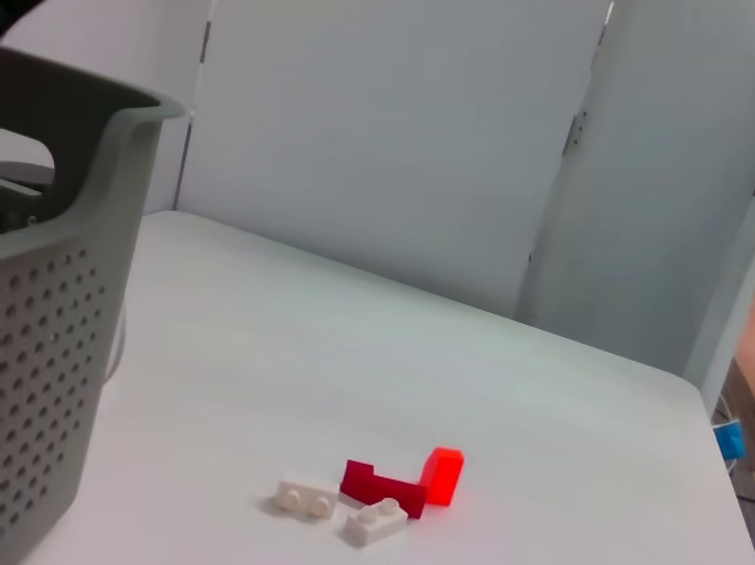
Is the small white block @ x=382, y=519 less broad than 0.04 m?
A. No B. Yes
B. Yes
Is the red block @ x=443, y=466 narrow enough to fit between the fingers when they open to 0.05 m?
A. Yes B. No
A. Yes
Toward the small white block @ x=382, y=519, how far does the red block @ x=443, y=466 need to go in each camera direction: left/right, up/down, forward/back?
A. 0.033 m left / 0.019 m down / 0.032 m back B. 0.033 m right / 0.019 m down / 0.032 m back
A. 0.033 m left / 0.019 m down / 0.032 m back
